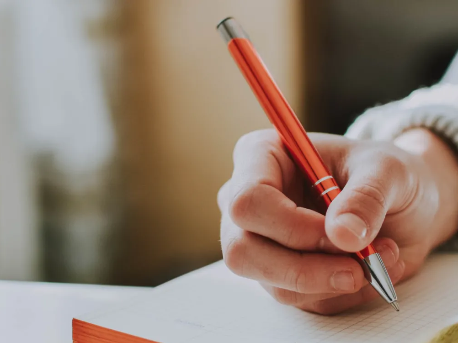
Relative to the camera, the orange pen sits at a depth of 37.0 centimetres.
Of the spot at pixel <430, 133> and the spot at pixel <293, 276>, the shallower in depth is the spot at pixel <293, 276>.
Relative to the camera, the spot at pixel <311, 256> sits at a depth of 35.4 centimetres.
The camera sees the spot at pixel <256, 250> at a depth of 35.7 centimetres.
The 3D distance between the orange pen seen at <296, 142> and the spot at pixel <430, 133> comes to 11.1 centimetres.
